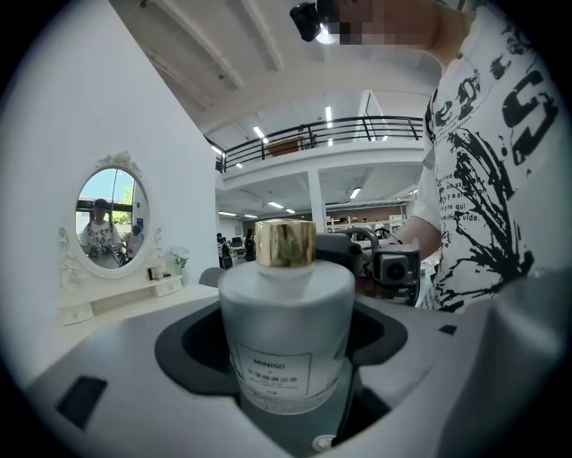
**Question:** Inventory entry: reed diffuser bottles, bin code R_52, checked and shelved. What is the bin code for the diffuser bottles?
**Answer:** The bin code is R_52.

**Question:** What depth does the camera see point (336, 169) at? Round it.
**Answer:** It's roughly 2.9 meters from the lens.

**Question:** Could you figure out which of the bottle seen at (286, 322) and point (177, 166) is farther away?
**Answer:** The farther one is point (177, 166).

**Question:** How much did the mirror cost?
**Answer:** The photo can't show what the mirror cost.

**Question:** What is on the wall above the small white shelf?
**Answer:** An oval mirror

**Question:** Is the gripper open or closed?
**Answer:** Open, around a bottle

